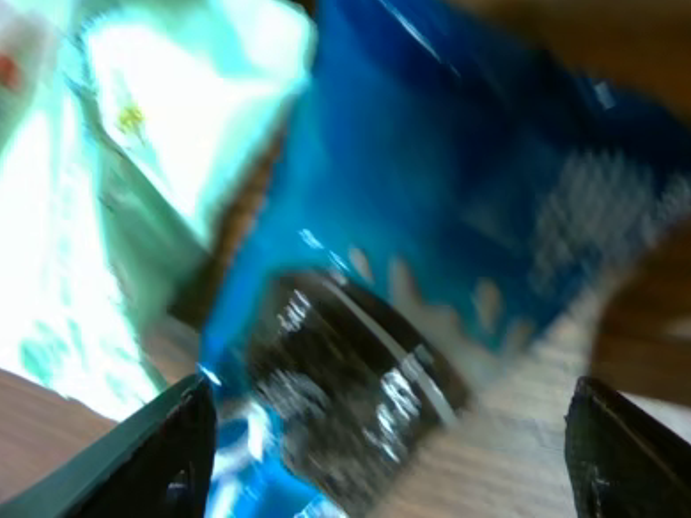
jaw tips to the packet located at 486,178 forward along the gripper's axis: 0.007 metres
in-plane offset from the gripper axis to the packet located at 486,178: right: 0.015 metres; up: 0.038 metres
